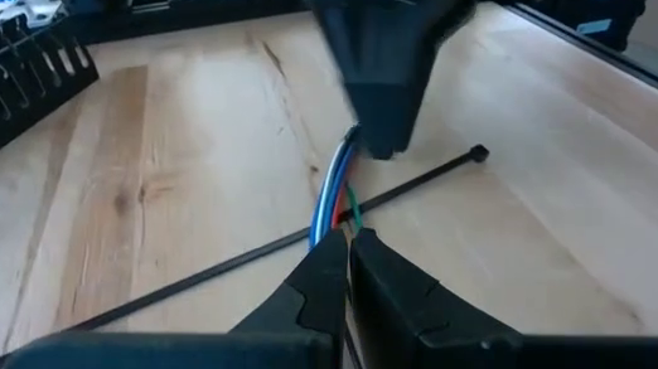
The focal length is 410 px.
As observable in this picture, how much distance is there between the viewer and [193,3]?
35.5 centimetres

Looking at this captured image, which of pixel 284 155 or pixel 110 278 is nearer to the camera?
pixel 110 278

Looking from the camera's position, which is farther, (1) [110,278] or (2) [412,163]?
(2) [412,163]

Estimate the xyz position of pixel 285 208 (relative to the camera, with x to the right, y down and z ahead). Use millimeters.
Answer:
(-21, 11, 196)

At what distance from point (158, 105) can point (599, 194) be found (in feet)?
0.85

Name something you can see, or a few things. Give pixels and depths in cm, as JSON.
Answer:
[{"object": "black ziptie", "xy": [214, 267], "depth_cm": 17.1}]

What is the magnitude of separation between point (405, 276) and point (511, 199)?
0.14 m

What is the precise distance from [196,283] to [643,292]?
17.2 centimetres

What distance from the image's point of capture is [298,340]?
35mm

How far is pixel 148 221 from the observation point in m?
0.19

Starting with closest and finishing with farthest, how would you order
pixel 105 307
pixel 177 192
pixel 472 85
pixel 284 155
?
pixel 105 307, pixel 177 192, pixel 284 155, pixel 472 85

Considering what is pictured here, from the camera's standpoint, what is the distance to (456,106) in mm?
257

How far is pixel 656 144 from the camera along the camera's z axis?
0.23 m

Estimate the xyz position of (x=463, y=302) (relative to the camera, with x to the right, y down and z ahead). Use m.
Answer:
(0.022, 0.019, 0.068)

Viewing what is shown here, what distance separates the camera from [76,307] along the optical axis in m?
0.16

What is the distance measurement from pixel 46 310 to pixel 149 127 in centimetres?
12.7

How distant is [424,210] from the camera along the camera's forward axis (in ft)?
0.63

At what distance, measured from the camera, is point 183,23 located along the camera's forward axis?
36.1 centimetres
